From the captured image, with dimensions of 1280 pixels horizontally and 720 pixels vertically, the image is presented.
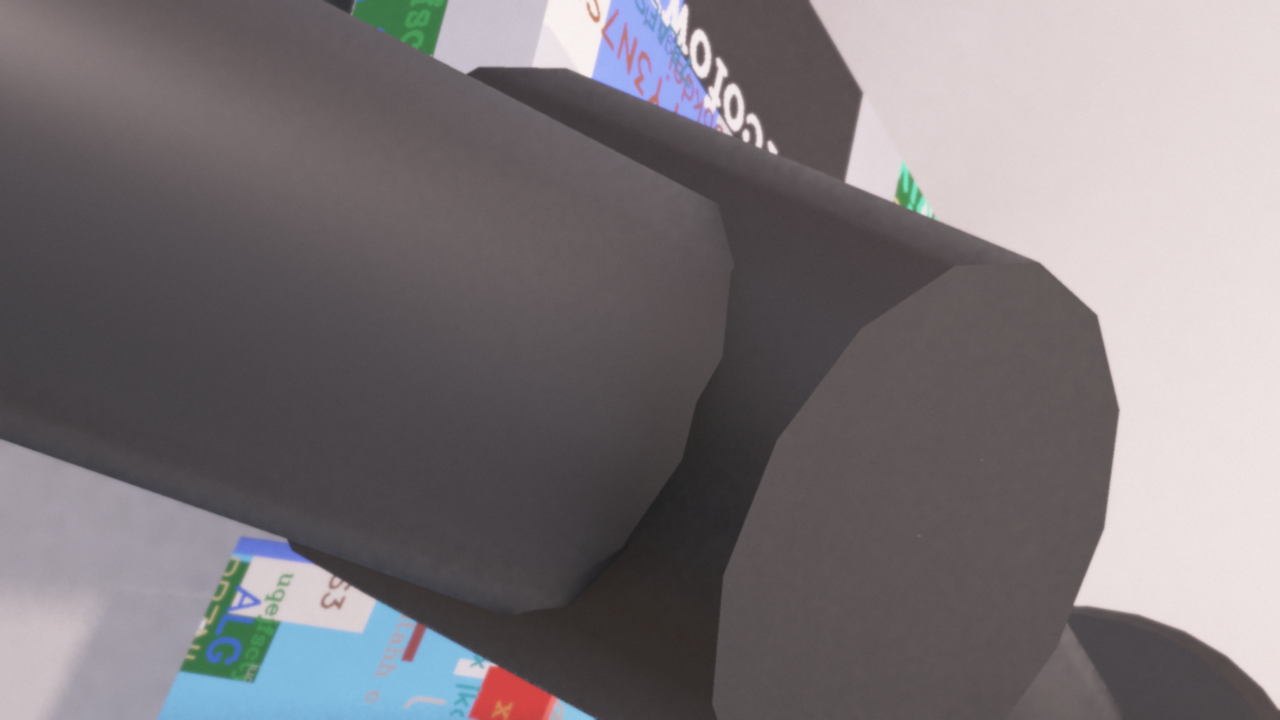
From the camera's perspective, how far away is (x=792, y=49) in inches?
31.17

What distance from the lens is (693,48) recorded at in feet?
2.463

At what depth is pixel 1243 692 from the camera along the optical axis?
74.4cm

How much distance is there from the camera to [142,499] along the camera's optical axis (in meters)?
0.924

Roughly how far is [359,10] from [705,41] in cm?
7.1

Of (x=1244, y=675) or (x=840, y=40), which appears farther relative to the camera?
(x=840, y=40)

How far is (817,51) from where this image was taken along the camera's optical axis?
80.3 centimetres

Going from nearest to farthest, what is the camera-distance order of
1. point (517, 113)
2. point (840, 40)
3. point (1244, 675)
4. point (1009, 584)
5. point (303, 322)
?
1. point (303, 322)
2. point (517, 113)
3. point (1009, 584)
4. point (1244, 675)
5. point (840, 40)

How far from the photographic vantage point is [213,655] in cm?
85.0

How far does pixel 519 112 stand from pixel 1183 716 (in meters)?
0.235

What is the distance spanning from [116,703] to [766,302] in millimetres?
346

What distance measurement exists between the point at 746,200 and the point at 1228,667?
0.188m

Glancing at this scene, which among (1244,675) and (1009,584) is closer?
(1009,584)

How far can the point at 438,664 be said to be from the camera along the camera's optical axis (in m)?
0.826

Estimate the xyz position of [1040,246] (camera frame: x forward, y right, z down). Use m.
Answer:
(0.864, 0.082, -0.023)

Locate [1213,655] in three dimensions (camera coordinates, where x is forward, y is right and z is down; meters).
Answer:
(0.753, 0.103, 0.053)

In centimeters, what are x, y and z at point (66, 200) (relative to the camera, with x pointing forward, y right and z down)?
(47.8, -6.5, -1.8)

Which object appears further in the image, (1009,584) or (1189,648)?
(1189,648)

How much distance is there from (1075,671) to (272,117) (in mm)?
229

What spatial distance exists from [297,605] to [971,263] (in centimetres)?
29.1

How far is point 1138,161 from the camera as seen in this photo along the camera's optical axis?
86.7 cm

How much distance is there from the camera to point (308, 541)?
0.568m

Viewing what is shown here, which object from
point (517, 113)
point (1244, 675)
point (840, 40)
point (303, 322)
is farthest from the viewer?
point (840, 40)
